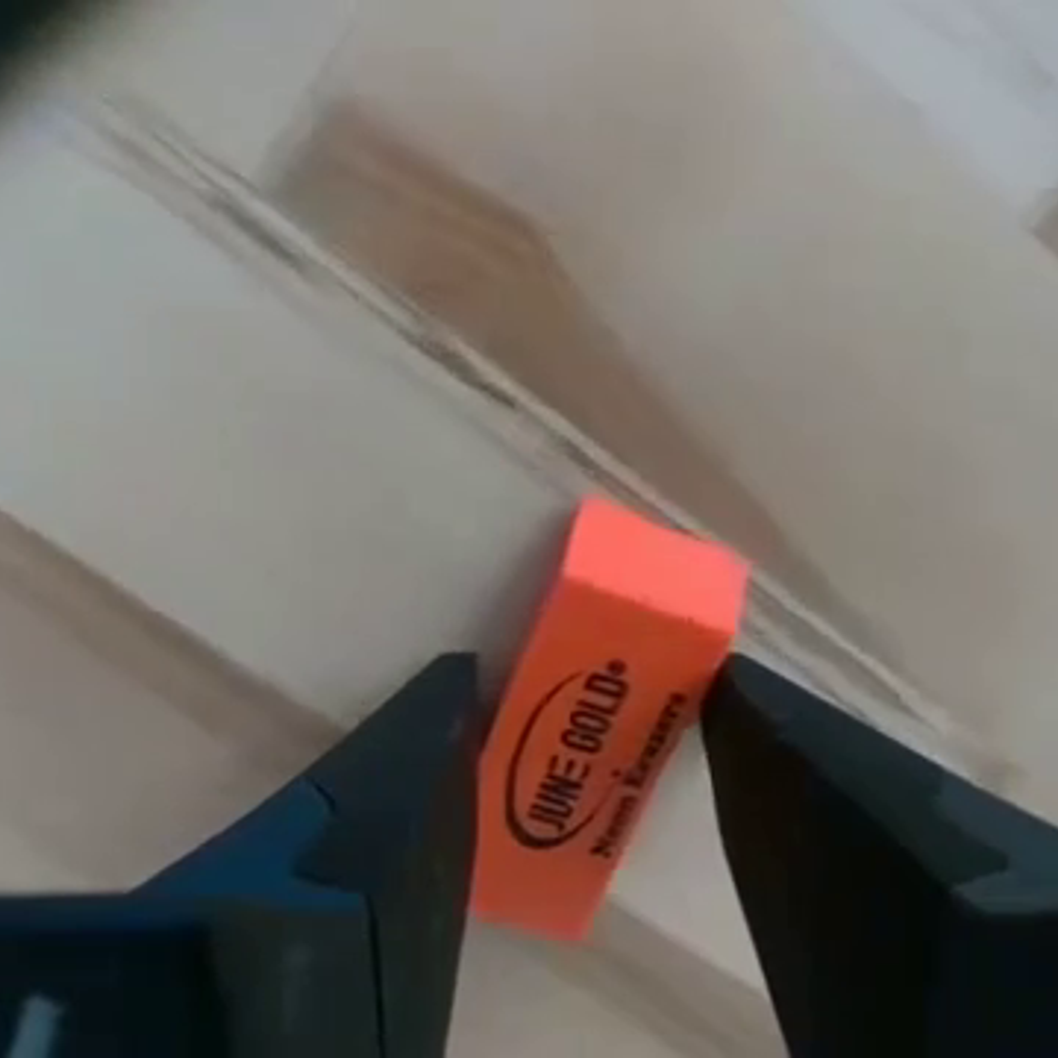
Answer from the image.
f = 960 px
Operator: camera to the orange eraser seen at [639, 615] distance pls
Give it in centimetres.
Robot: approx. 9 cm
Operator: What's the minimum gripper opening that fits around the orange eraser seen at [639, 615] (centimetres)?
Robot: approx. 2 cm
